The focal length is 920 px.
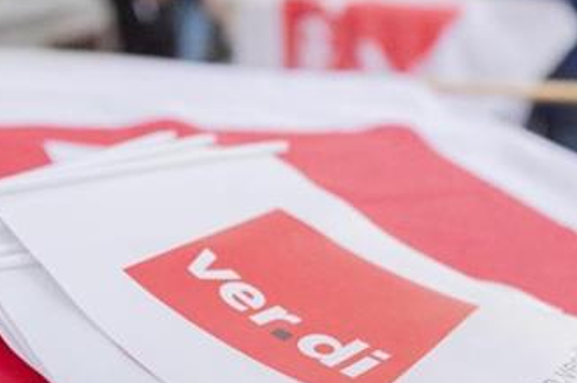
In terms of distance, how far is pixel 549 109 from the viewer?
11.0 feet

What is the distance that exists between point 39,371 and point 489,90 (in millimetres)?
1121

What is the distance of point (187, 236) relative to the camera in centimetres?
79

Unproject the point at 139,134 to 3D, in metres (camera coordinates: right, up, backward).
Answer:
(-0.19, 0.07, -1.16)

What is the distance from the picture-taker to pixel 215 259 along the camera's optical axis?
767 mm

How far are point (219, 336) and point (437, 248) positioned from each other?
0.29 meters

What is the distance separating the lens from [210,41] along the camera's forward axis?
540 centimetres

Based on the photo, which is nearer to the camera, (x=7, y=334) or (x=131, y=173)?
(x=7, y=334)

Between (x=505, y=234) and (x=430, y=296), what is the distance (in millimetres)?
215

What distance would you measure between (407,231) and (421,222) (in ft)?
0.12

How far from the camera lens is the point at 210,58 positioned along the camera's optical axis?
19.3 feet

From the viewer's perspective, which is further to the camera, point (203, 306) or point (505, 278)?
point (505, 278)

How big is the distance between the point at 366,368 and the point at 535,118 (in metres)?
3.05

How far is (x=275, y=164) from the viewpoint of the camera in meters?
0.99

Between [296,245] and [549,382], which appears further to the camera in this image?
[296,245]

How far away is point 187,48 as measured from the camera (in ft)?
14.5

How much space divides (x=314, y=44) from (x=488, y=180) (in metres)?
2.50

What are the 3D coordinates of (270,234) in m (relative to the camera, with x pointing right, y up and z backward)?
(-0.02, -0.04, -0.82)

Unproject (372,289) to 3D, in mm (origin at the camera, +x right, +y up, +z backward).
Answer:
(69, -79, -762)

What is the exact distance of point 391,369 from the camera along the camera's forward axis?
2.11ft

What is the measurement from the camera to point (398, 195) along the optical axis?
40.1 inches
